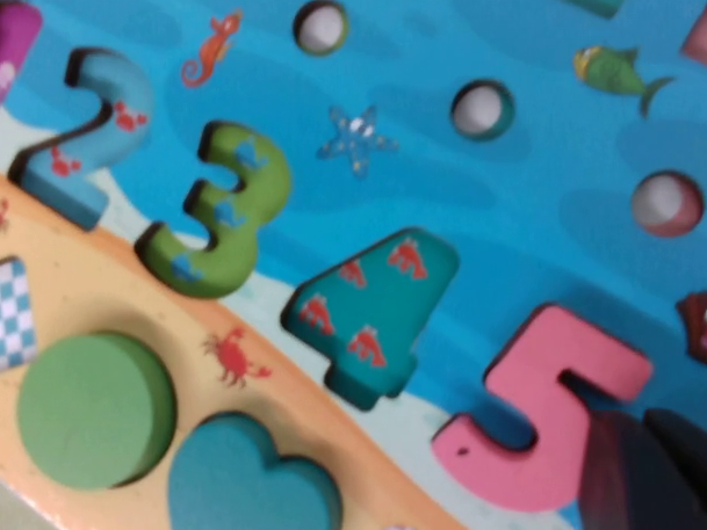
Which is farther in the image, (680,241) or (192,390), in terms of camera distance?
(192,390)

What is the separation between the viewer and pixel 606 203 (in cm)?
12.5

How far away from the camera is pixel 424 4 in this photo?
13.4 cm

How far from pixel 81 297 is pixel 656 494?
0.117 metres

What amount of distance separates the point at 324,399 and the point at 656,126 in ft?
0.258

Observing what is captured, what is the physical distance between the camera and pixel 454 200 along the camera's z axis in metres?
0.132

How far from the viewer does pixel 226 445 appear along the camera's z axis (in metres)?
0.136

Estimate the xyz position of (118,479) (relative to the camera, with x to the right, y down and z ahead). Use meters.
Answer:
(-0.047, 0.043, 0.140)

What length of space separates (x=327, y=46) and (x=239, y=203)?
1.42 inches

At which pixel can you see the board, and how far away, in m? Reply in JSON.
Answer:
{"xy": [522, 191], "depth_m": 0.129}

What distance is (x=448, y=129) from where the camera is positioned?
5.22 inches

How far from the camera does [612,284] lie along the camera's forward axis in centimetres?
12.4

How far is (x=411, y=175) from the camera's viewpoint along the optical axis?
13.4 cm

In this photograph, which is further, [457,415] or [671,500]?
[457,415]

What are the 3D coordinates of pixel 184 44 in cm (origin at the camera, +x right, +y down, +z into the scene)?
(-3.5, -4.6, 14.7)

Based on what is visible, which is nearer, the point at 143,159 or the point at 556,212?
the point at 556,212

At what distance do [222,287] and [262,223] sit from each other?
16 mm

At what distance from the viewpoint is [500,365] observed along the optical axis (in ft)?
0.401
